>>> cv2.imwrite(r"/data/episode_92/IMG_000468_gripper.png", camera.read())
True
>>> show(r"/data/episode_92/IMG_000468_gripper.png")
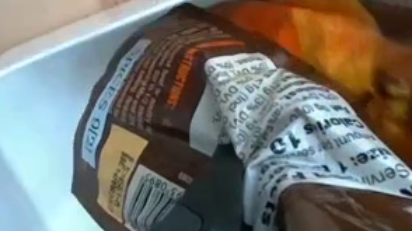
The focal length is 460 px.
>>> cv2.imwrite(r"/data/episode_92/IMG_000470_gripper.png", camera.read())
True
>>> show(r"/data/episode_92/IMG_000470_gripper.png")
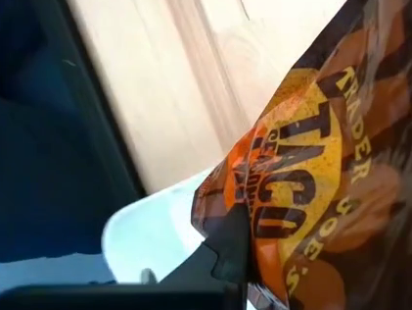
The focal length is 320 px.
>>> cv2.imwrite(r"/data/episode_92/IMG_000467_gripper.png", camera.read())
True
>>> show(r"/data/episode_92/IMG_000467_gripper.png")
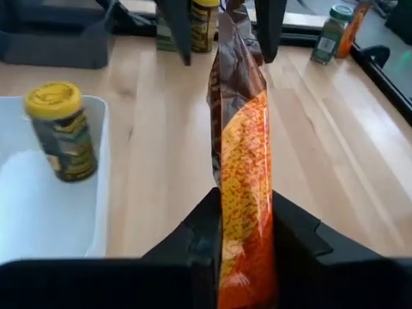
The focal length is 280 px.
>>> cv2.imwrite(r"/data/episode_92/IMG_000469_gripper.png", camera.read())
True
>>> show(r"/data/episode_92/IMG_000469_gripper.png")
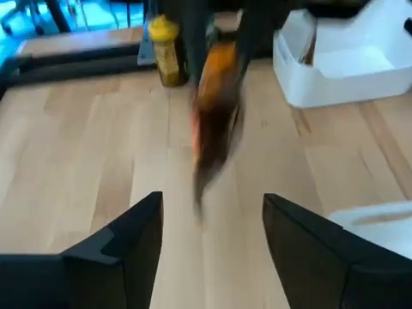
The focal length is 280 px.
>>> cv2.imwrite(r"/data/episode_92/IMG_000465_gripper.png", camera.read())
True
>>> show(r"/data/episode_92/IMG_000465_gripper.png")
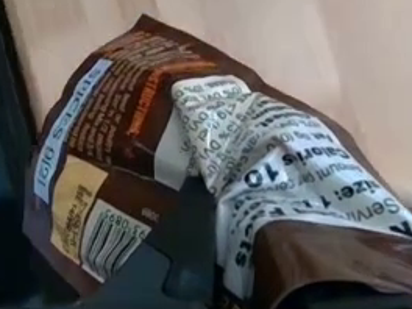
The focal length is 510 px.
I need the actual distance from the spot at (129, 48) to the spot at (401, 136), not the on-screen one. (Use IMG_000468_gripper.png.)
That's roughly 8 centimeters.

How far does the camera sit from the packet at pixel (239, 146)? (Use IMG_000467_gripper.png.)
The camera is 9 centimeters from the packet at pixel (239, 146).

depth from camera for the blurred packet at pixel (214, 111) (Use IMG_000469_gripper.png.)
The blurred packet at pixel (214, 111) sits about 14 centimeters away.

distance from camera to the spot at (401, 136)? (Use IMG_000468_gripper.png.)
Roughly 11 centimeters from the viewpoint.

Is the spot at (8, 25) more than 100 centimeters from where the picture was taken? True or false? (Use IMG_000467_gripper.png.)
False.

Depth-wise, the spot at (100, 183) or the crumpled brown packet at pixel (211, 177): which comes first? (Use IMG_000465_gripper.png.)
The crumpled brown packet at pixel (211, 177), by the look of it.

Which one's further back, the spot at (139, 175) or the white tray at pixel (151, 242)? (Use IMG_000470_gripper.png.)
The more distant is the spot at (139, 175).

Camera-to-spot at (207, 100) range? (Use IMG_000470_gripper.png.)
24 centimeters or so.

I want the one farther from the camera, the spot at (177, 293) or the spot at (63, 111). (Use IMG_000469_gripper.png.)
I think the spot at (63, 111).

